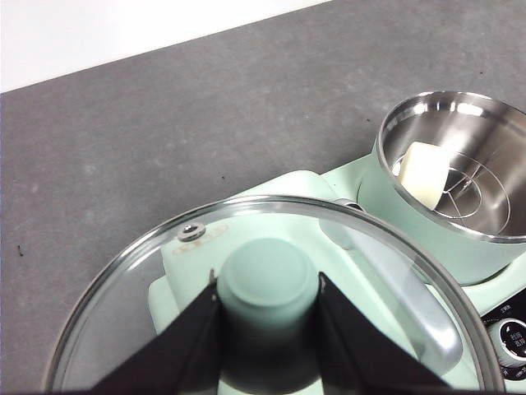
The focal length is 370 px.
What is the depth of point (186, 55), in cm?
59.3
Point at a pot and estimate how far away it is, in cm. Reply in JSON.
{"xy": [493, 123], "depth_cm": 34.5}
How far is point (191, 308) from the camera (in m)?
0.097
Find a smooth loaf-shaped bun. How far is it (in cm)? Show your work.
Location: (425, 173)
Endpoints: (400, 168), (446, 180)
Span in pixels = sqrt((446 - 400)^2 + (180 - 168)^2) = 48 px
Actual span: about 3.9 cm
Depth = focal length * actual span / span in pixels = 370 * 3.9 / 48 = 30.1 cm
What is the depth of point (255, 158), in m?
0.477
